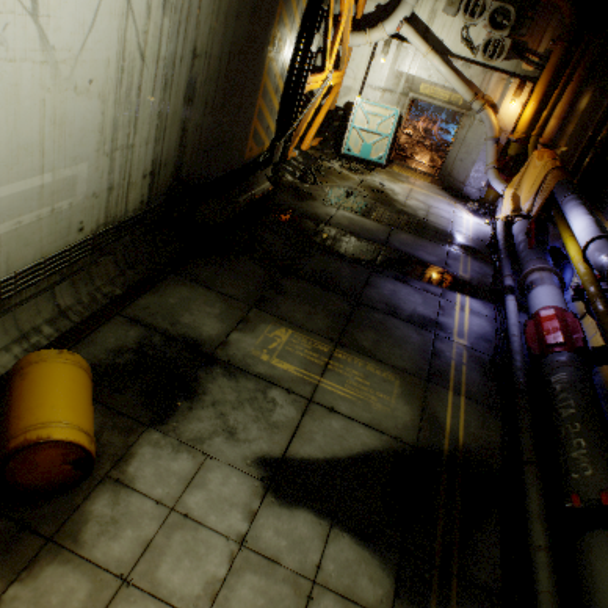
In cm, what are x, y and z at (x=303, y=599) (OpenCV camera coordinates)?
(-1, 262, 465)

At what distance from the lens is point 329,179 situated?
15.0 m

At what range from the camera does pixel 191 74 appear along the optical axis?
7.63 metres

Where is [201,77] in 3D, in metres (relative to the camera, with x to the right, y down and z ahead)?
(-1.67, -3.71, 7.95)

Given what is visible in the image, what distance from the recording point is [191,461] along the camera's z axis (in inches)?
216

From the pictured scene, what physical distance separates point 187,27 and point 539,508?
25.5ft

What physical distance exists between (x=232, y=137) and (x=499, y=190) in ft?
30.9

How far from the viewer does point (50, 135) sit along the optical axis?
5.41 metres

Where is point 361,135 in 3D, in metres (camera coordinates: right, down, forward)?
(1.98, -5.88, 17.06)

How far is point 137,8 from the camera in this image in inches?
230

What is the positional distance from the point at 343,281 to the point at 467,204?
8900 millimetres

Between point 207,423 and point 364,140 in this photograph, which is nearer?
point 207,423

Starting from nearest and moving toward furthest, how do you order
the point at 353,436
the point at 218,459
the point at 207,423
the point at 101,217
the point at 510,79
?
the point at 218,459, the point at 207,423, the point at 353,436, the point at 101,217, the point at 510,79

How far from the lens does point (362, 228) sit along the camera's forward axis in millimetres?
12437

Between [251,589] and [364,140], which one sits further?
[364,140]

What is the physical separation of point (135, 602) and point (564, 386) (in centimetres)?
628

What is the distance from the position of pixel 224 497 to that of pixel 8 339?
3.23 meters

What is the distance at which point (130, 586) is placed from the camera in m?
4.33

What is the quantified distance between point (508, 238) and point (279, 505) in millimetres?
12115

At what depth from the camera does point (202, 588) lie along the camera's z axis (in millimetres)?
4483

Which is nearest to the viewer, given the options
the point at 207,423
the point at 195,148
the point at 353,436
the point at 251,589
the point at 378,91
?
the point at 251,589

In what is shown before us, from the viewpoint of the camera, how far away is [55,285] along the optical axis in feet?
21.8

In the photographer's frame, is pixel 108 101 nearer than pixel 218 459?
No
